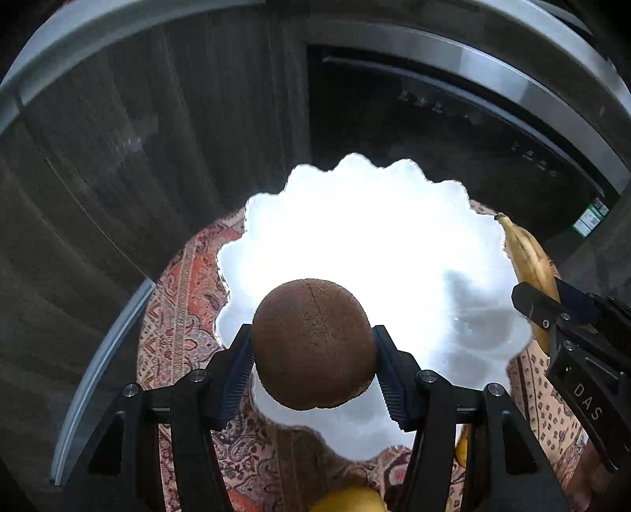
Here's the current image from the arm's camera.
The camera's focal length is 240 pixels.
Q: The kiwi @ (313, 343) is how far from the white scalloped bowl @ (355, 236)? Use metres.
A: 0.187 metres
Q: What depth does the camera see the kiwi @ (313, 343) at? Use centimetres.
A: 8.8 centimetres
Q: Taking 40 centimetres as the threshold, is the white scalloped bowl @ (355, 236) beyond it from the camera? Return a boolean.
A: false
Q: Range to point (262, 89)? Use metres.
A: 0.325 metres
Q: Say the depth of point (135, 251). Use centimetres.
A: 27.2 centimetres
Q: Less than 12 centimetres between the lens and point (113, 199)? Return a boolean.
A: false
